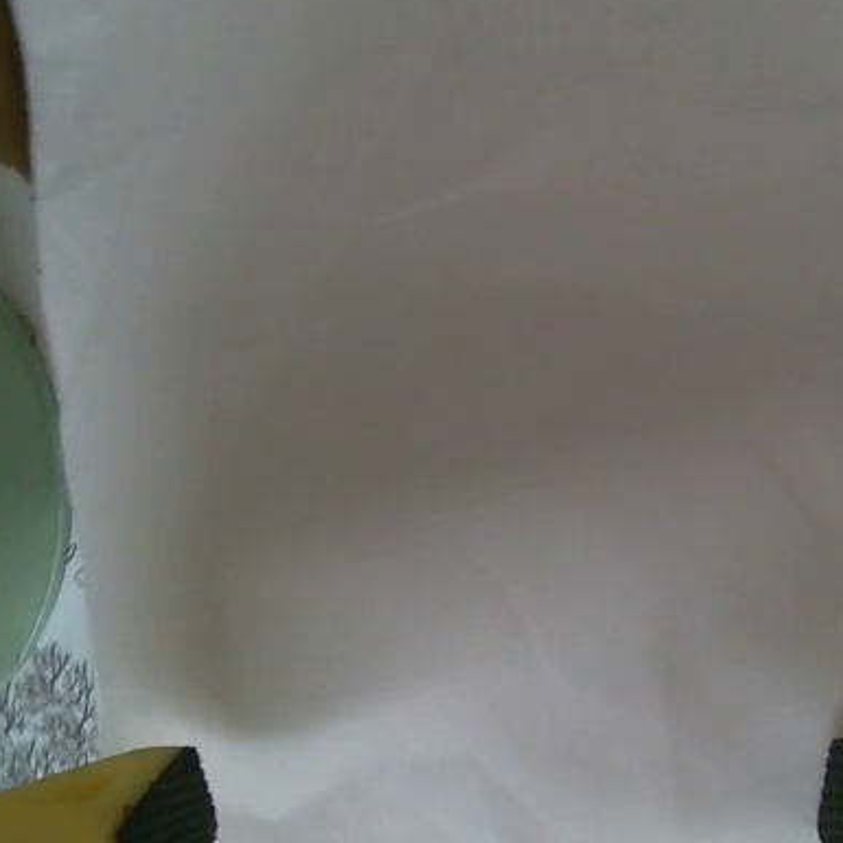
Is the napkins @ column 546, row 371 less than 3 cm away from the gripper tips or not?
No
